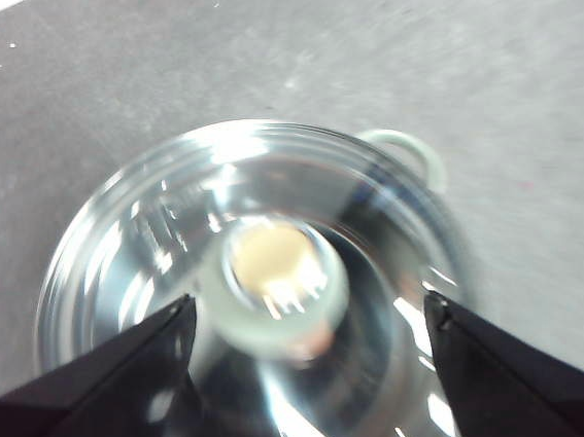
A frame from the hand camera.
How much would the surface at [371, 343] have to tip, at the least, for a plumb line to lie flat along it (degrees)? 51°
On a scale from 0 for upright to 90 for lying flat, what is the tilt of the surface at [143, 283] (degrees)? 15°
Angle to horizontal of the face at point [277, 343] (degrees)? 23°
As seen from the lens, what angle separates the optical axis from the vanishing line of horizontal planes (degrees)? 65°
